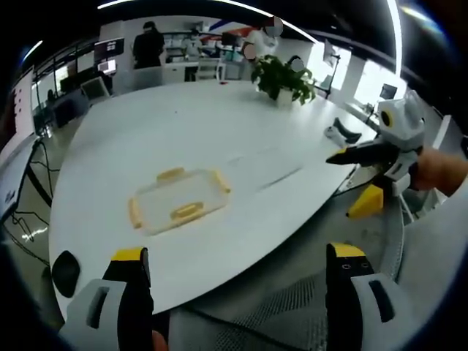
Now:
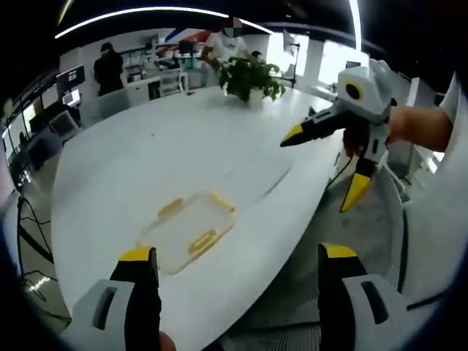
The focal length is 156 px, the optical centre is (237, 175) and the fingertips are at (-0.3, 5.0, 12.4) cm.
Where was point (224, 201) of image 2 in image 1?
[223, 182]
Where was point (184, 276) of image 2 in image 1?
[163, 239]
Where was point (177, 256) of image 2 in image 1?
[161, 219]
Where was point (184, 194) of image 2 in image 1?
[187, 166]
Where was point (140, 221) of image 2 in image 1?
[138, 183]
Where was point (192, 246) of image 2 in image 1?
[175, 211]
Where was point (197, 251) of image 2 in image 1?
[180, 219]
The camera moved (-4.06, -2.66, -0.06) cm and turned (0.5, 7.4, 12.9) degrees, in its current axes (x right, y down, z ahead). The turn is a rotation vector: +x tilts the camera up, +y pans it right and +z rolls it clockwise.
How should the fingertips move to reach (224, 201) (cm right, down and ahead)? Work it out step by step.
Match in image 1: (223, 182)
Lens distortion: small
Without the rotation = (223, 182) rotated by (-0.5, -7.4, -12.9) degrees = (205, 189)
Shift in x = 205 - 224 = -19 px
Pixels from centre = 205 - 237 = -32 px
Depth = (focal length · move right - pixels from centre · move ahead) / shift = (156 · (-4.06) - (-32) · (-0.06)) / (-19) = (-633.36 - 1.92) / (-19) = -635.28 / (-19) = 33.4 cm
Right of the camera = (x - centre x) · depth / focal length = (224 - 237) · 33.4 / 156 = -2.8 cm
Down from the camera = (y - centre y) · depth / focal length = (201 - 175) · 33.4 / 156 = 5.6 cm
From the fingertips = (right, down, depth) - fingertips = (-2.8, 5.6, 33.4) - (-0.3, 5.0, 12.4) = (-2.5, 0.6, 21.0) cm
Would the fingertips close on that exact spot? no
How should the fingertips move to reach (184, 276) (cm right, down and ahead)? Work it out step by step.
Match in image 1: (163, 239)
Lens distortion: noticeable, but triangulation still works here
Without the rotation = (163, 239) rotated by (-0.5, -7.4, -12.9) degrees = (154, 263)
Shift in x = 154 - 184 = -30 px
Pixels from centre = 154 - 237 = -83 px
Depth = (focal length · move right - pixels from centre · move ahead) / shift = (156 · (-4.06) - (-83) · (-0.06)) / (-30) = (-633.36 - 4.98) / (-30) = -638.34 / (-30) = 21.3 cm
Right of the camera ≈ -9.1 cm
Down from the camera ≈ 17.1 cm
From the fingertips = (right, down, depth) - fingertips = (-9.1, 17.1, 21.3) - (-0.3, 5.0, 12.4) = (-8.8, 12.1, 8.9) cm
Would the fingertips close on that exact spot? no
